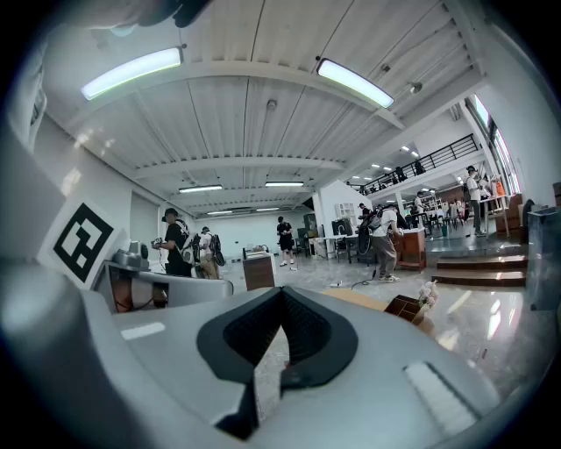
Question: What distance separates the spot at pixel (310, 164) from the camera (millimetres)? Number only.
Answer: 3014

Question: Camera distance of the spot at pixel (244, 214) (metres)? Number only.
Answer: 4.849

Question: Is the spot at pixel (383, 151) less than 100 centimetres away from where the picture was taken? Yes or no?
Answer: No.

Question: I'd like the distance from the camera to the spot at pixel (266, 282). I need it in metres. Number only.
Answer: 2.065

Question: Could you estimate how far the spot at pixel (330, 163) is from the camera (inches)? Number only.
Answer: 126.1

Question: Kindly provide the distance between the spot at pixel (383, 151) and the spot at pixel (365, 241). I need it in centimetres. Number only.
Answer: 217.7

